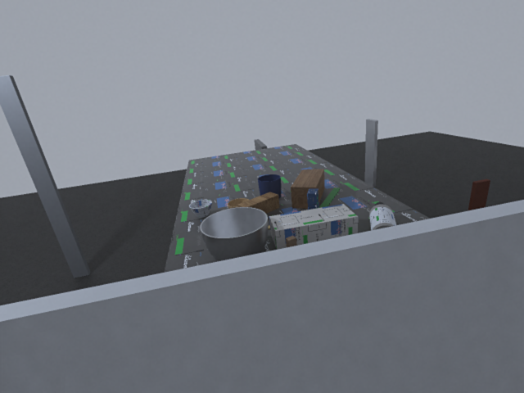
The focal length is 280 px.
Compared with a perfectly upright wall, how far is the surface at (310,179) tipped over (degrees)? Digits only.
90
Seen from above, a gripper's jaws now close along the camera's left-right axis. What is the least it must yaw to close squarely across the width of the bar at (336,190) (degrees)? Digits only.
31
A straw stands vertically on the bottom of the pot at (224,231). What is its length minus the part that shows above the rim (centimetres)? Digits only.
9.0
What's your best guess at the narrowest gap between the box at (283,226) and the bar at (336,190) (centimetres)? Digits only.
10.2
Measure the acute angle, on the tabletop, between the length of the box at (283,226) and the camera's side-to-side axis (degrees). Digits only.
9
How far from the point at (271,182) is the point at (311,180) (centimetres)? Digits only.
15.4
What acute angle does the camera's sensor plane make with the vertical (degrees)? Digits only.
21
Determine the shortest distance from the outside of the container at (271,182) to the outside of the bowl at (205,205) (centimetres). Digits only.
19.7
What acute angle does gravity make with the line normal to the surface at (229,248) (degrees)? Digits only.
83
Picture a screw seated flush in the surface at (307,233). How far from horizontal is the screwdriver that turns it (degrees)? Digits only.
0
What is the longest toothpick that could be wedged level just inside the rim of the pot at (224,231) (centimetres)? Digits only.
17.8
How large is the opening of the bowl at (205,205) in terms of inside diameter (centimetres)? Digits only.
7.8
